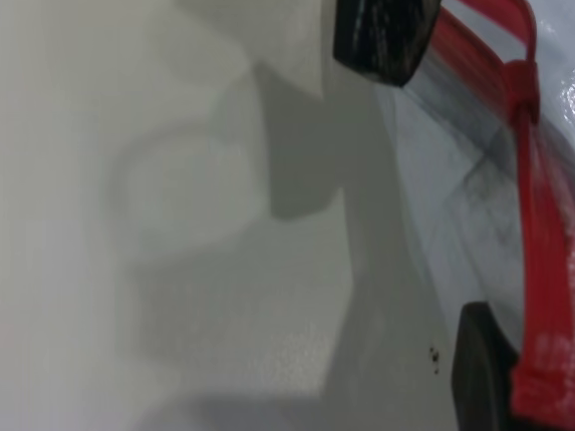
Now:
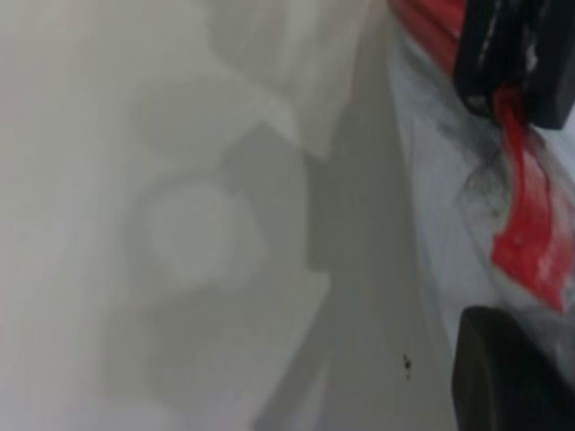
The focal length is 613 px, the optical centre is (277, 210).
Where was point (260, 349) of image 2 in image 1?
[255, 349]
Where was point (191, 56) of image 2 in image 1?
[144, 12]
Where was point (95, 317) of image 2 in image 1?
[69, 333]
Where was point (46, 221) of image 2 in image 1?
[2, 229]
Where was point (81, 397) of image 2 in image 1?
[63, 425]
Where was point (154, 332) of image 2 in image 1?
[135, 343]
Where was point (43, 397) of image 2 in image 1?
[22, 429]
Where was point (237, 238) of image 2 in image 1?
[218, 223]
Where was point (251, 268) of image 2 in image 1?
[237, 257]
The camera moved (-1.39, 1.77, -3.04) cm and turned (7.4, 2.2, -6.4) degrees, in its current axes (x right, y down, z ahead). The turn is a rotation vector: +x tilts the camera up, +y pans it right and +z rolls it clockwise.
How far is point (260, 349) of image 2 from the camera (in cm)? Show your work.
Match in image 1: (255, 349)
Lens distortion: small
Corrected for the turn = (255, 349) rotated by (-7.4, -2.2, 6.4) degrees = (210, 431)
Shift in y = 431 - 349 = 82 px
Pixels from centre = 431 - 210 = 221 px
Depth = (focal length * move down - pixels from centre * move ahead) / shift = (613 * 1.77 - 221 * (-3.04)) / 82 = (1085.01 - (-671.84)) / 82 = 1756.85 / 82 = 21.4 cm
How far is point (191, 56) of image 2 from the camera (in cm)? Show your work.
Match in image 1: (144, 12)
Lens distortion: small
Corrected for the turn = (144, 12) rotated by (-7.4, -2.2, 6.4) degrees = (142, 81)
Shift in x = 142 - 191 = -49 px
Pixels from centre = 142 - 277 = -135 px
Depth = (focal length * move right - pixels from centre * move ahead) / shift = (613 * (-1.39) - (-135) * (-3.04)) / (-49) = (-852.07 - 410.4) / (-49) = -1262.47 / (-49) = 25.8 cm
